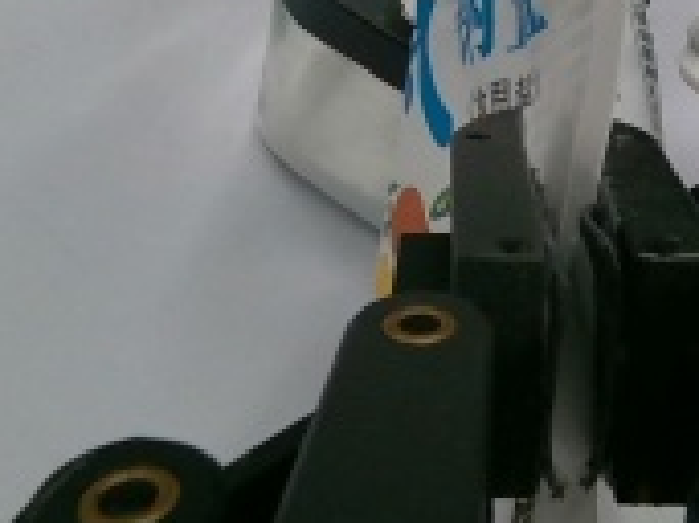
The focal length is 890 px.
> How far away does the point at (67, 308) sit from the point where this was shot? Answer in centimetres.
Its depth is about 22.4 cm.
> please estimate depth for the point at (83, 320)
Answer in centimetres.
The depth is 22.3 cm.
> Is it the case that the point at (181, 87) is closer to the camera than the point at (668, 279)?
No.
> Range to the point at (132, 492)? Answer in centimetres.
I'd estimate 6.5 cm.
